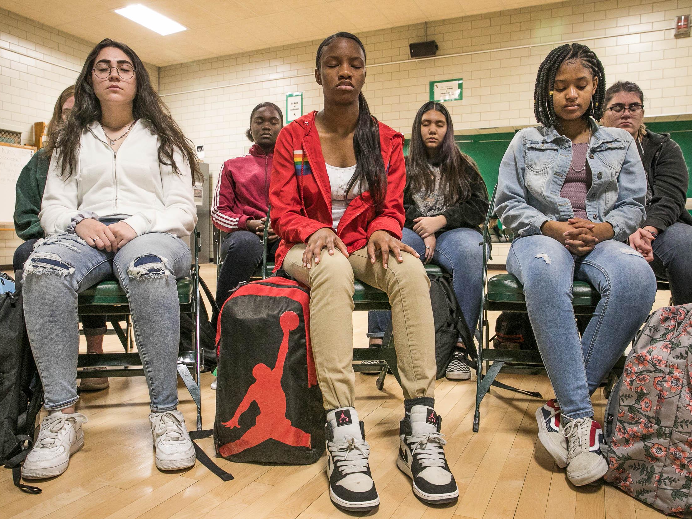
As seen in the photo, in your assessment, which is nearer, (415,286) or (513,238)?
(415,286)

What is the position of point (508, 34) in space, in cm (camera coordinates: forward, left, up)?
(769, -227, 315)

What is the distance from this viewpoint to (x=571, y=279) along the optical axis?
1700mm

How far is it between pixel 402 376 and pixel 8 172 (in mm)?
7602

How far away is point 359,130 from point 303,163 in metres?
0.24

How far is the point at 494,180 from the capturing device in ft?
26.7

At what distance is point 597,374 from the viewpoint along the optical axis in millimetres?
1670

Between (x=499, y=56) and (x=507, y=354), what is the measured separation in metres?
6.82

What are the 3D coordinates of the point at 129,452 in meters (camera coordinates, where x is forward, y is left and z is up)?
(1.66, 0.67, -0.59)

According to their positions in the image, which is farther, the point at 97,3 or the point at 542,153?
the point at 97,3

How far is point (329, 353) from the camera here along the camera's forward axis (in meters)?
1.50

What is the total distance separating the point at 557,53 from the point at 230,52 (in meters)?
8.39

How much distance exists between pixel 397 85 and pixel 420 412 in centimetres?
754

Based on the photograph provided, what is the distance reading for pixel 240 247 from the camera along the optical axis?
2.63m

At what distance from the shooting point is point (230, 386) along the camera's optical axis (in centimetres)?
157

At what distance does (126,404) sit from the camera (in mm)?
2159

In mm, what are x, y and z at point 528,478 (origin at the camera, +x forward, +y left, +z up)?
(1500, -497, -599)

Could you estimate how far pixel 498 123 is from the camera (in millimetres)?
7784

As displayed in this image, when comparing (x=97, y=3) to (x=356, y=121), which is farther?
(x=97, y=3)

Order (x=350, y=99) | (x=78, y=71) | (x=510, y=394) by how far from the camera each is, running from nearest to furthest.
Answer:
(x=350, y=99), (x=510, y=394), (x=78, y=71)

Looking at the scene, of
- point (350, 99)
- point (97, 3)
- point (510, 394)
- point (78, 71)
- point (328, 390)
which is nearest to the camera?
point (328, 390)

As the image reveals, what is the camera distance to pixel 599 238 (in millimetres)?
1832

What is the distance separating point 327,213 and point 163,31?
765 cm
